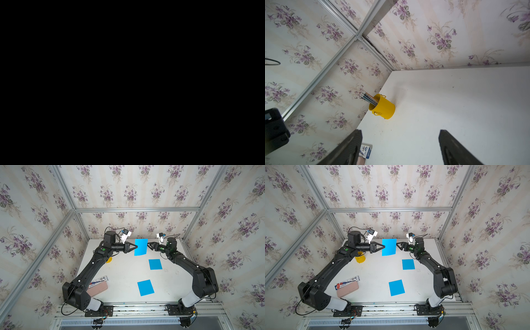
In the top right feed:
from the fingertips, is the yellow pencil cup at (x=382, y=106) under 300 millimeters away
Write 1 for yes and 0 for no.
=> 0
